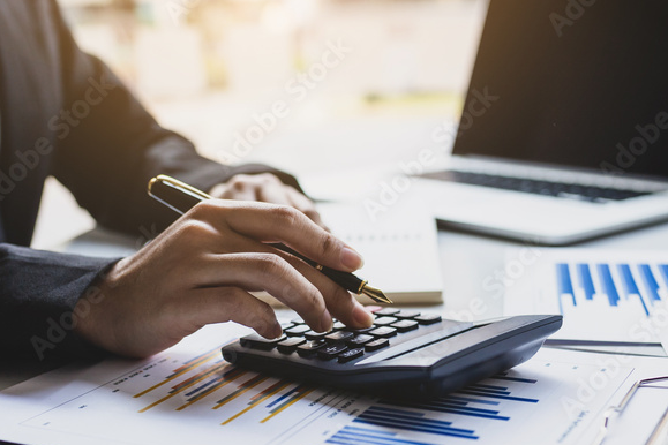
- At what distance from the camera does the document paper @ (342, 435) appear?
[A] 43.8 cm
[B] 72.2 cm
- [A]
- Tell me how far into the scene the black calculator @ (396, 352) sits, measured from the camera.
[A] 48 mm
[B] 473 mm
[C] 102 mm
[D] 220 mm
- [B]
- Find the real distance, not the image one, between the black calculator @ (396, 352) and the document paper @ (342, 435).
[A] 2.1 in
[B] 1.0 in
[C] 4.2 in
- [A]
